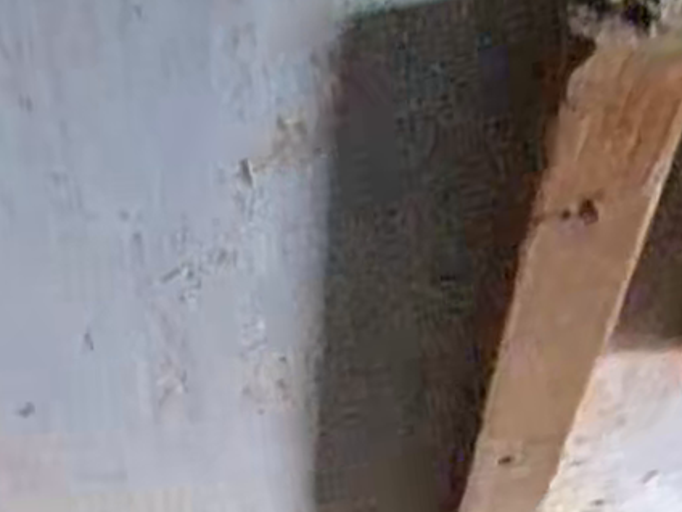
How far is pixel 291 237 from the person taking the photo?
417 mm

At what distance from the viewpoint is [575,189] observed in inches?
14.19

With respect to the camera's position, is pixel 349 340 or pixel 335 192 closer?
pixel 335 192

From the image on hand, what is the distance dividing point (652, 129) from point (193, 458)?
268mm

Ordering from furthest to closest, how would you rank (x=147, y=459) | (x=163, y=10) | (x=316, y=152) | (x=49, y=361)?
1. (x=147, y=459)
2. (x=49, y=361)
3. (x=316, y=152)
4. (x=163, y=10)

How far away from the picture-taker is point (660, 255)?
1.371 ft

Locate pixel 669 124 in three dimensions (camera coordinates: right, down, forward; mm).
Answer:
(91, -36, 338)

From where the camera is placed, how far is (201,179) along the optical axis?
0.398 metres

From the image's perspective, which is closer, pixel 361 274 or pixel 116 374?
pixel 361 274

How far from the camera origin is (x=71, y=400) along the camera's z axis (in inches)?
19.62

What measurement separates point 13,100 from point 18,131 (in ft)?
0.042

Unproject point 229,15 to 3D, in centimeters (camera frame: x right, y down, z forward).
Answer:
(-3.2, -6.8, 34.6)

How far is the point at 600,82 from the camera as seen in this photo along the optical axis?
329mm

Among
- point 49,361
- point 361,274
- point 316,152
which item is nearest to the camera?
point 316,152

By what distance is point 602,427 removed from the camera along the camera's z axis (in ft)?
1.599

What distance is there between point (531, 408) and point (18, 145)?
8.10 inches

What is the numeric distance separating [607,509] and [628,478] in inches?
1.09

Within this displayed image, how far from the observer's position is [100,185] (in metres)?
0.405

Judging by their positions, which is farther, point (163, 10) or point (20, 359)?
point (20, 359)

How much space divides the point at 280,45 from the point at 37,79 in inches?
3.09

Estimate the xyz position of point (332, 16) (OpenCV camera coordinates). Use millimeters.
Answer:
(-3, -67, 345)

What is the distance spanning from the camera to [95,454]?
0.526m

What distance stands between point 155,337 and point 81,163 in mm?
90
